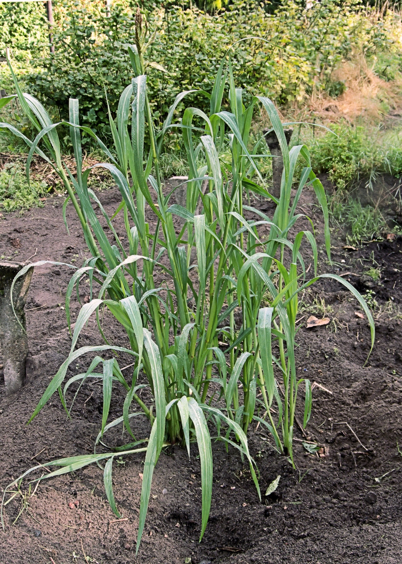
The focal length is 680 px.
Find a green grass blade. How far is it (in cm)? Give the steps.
Location: (203, 458)
Endpoints: (191, 397), (202, 537)
Apparent size = sqrt((202 - 191)^2 + (537 - 397)^2) = 140 px
Real size ≈ 36.0 cm
Depth = focal length * real size / apparent size = 680 * 36.0 / 140 = 174.9 cm
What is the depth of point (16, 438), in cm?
210.7
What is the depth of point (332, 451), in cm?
218.7
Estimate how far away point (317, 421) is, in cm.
228.5
